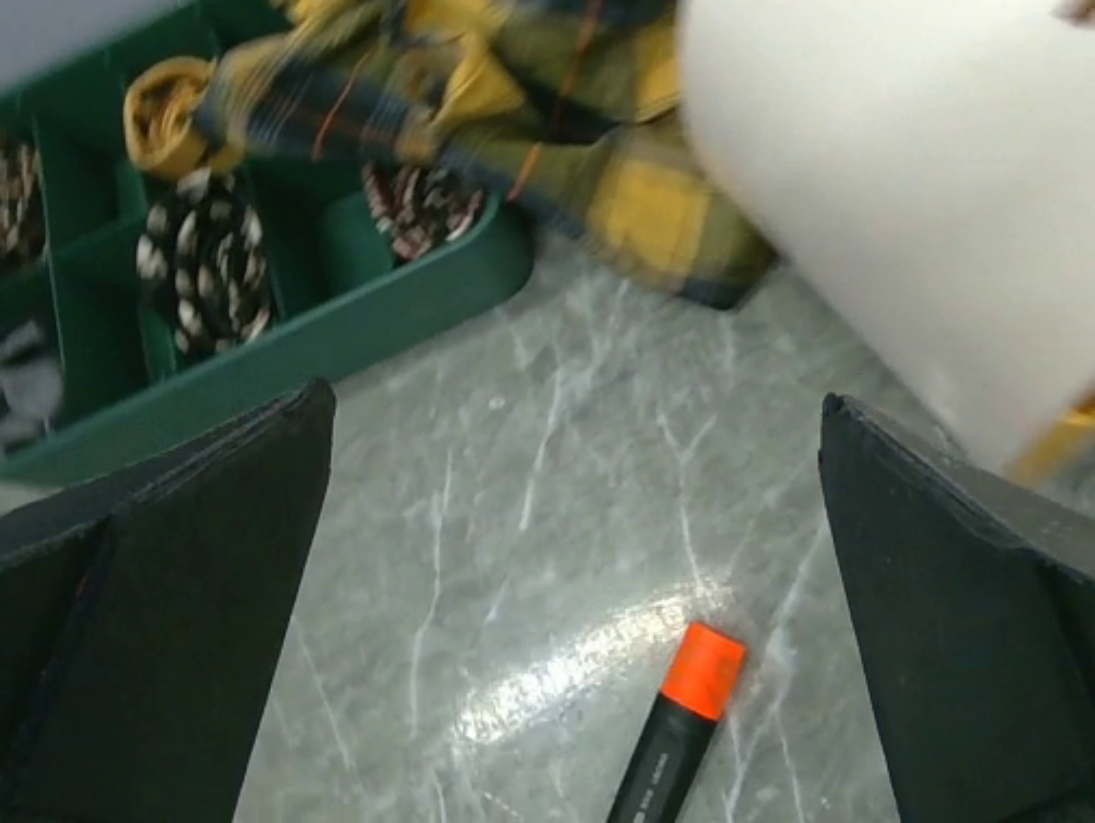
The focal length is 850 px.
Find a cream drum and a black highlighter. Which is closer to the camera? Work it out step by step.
Cream drum: at (957, 109), depth ≈ 20.7 cm
Black highlighter: at (669, 752), depth ≈ 34.8 cm
Depths: 20.7 < 34.8
Answer: cream drum
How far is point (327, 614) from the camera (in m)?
0.416
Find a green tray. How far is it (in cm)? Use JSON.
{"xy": [70, 434], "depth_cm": 38.7}
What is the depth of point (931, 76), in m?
0.211
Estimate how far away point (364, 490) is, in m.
0.436
